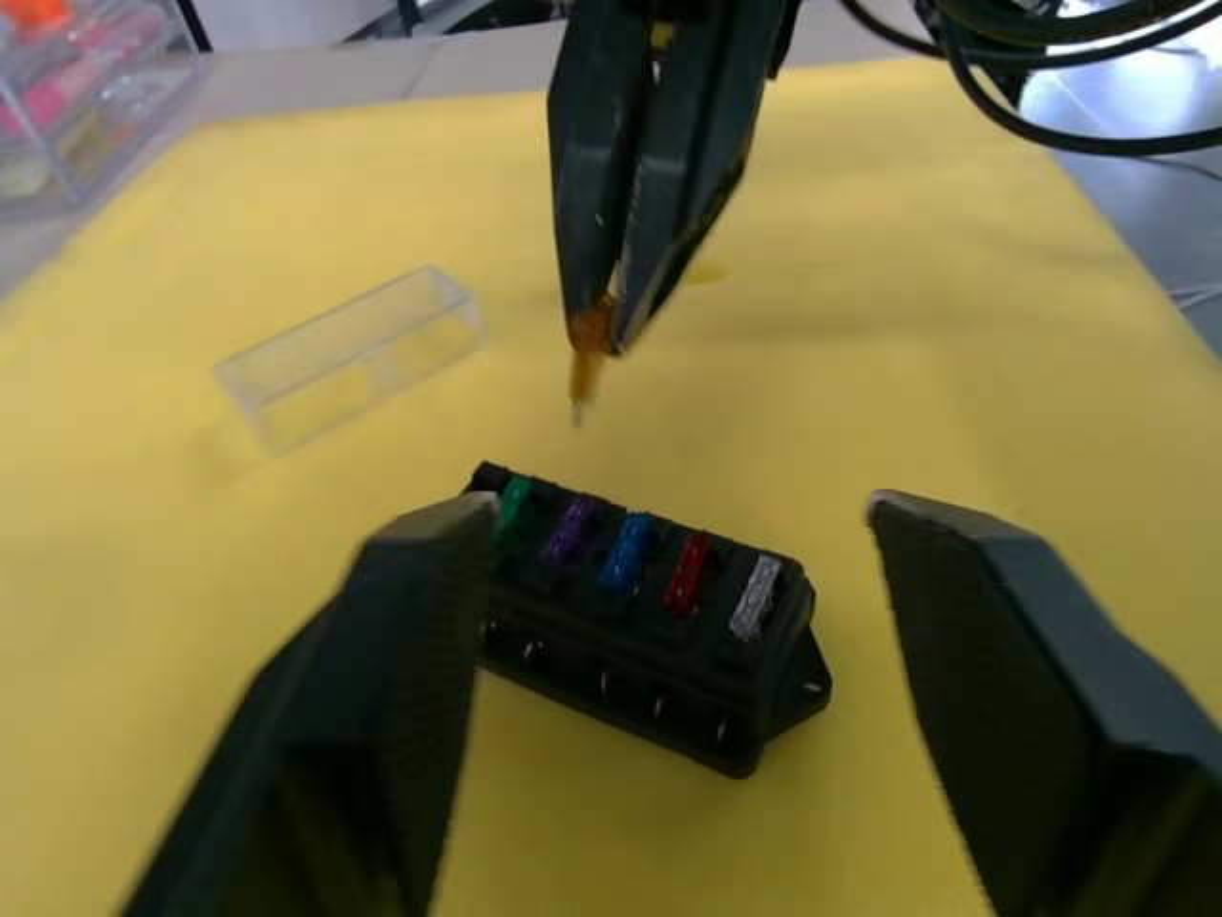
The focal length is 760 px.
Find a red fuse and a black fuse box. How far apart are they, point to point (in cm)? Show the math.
Red fuse: pixel (680, 593), depth ≈ 15.9 cm
Black fuse box: pixel (669, 629), depth ≈ 15.8 cm
Difference in the image plane ≈ 0.8 cm
Depth difference = 15.9 − 15.8 = 0.1 cm
Distance = √(difference in the image plane² + depth difference²) = √(0.8² + 0.1²) = 0.8 cm
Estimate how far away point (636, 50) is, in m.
0.113
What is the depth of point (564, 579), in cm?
16.9
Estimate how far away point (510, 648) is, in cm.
18.1
